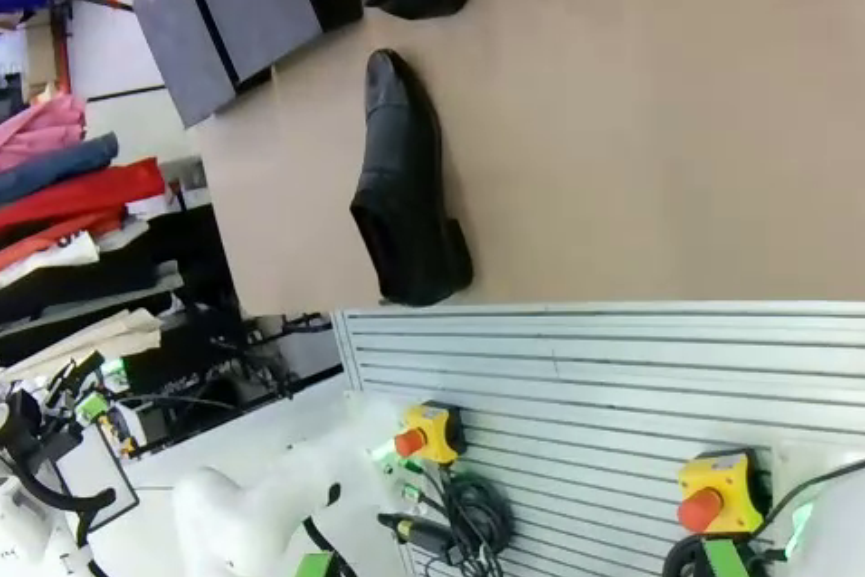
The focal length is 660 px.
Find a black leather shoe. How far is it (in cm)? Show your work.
Position in the image: (413, 243)
Edge pixels: (357, 188), (440, 169)
Apparent size = √((440 - 357)² + (188 - 169)²) = 85 px
Real size ≈ 8.8 cm
Distance = focal length · real size / apparent size = 660 · 8.8 / 85 = 68.3 cm
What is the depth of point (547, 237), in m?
0.608
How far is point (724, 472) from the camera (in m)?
0.660
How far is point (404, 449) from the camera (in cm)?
98.5
